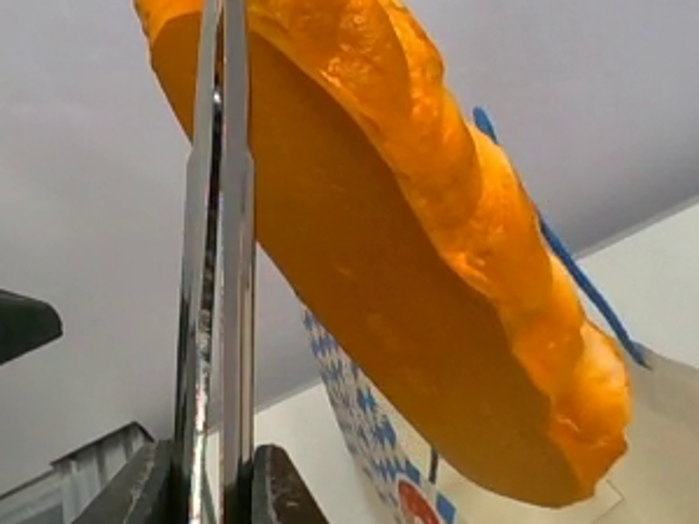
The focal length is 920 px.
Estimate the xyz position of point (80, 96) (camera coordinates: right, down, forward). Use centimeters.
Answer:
(-18.8, -11.5, 63.6)

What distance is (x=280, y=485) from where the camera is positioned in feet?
0.390

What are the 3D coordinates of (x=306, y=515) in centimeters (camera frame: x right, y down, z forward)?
(-0.5, 3.0, 10.7)

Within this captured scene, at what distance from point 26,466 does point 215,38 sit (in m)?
0.764

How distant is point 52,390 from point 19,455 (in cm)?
8.9

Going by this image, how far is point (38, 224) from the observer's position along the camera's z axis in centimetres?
68.5

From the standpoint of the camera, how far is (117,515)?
0.104m

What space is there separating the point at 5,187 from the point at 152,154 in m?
0.111

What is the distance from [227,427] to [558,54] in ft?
2.146

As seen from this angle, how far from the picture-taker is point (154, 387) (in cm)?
82.1

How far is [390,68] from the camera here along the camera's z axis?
7.91 inches

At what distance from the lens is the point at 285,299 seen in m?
0.794

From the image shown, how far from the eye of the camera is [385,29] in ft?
0.650

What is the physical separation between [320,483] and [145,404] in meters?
0.198

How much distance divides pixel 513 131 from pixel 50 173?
36.5cm

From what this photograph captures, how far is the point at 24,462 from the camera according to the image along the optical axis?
829 mm

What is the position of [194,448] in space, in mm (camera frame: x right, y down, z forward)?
(-22, 26, 124)

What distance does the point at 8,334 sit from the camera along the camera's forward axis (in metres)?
0.358
